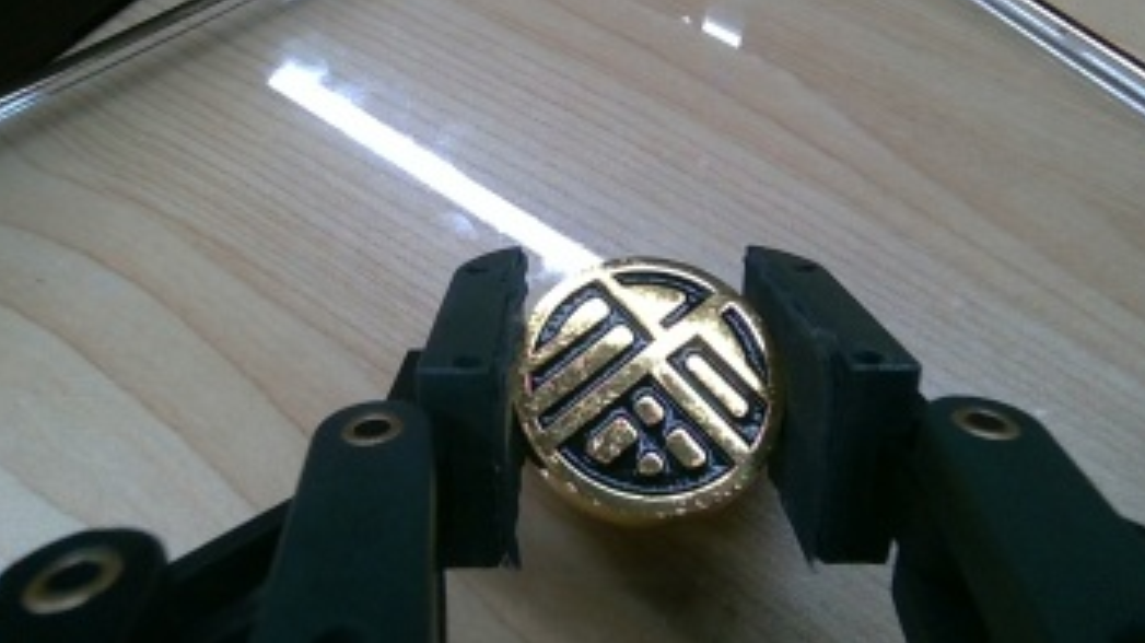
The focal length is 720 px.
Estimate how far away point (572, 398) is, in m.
0.078
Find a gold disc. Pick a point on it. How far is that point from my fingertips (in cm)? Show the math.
Where the fingertips would meet: pixel (629, 297), depth ≈ 11.2 cm
Gold disc: pixel (647, 408), depth ≈ 7.7 cm
Forward = object depth − fingertip depth = 7.7 − 11.2 = -3.5 cm
Right of the fingertips ≈ -0.1 cm
Down from the fingertips ≈ 1.0 cm
Straight-line distance = √(forward² + right² + down²) = √((-3.5)² + (-0.1)² + 1.0²) = 3.6 cm
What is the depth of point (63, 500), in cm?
10.8
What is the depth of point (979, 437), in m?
0.064
